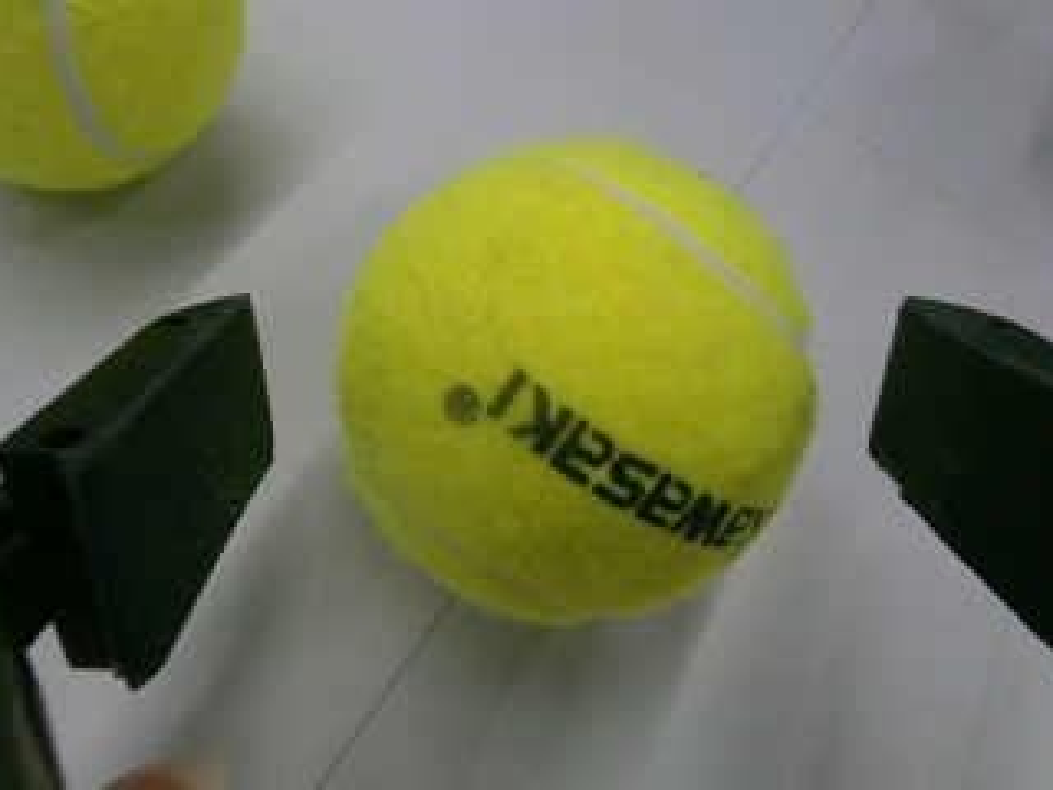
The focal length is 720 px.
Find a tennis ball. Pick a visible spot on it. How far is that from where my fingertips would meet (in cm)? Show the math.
Where the fingertips would meet: pixel (558, 364), depth: about 10.8 cm
Tennis ball: pixel (577, 390), depth: about 7.3 cm
Forward = object depth - fingertip depth = 7.3 - 10.8 = -3.5 cm
Right of the fingertips: about 0.0 cm
Down from the fingertips: about 0.4 cm
Distance = sqrt(forward^2 + right^2 + down^2) = sqrt((-3.5)^2 + 0.0^2 + 0.4^2) = 3.5 cm
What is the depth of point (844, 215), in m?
0.182
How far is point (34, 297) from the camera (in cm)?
12.5
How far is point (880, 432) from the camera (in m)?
0.097
